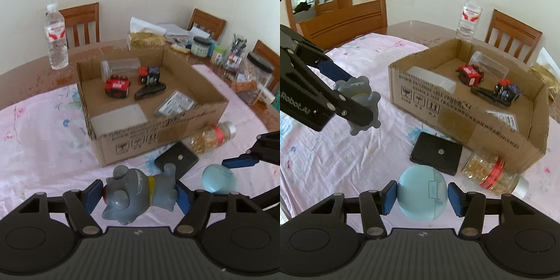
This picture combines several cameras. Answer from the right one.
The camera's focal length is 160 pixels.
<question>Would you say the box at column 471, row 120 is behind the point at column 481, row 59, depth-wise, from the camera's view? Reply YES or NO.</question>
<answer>NO</answer>
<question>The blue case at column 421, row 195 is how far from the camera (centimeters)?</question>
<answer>I'd estimate 12.6 cm.</answer>
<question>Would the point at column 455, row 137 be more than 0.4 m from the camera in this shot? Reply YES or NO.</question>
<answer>NO</answer>
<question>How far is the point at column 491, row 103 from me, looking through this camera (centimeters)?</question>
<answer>About 28.6 cm.</answer>
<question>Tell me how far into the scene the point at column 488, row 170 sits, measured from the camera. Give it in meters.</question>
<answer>About 0.180 m from the camera.</answer>
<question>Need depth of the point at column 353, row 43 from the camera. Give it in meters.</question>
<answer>Depth: 0.432 m.</answer>
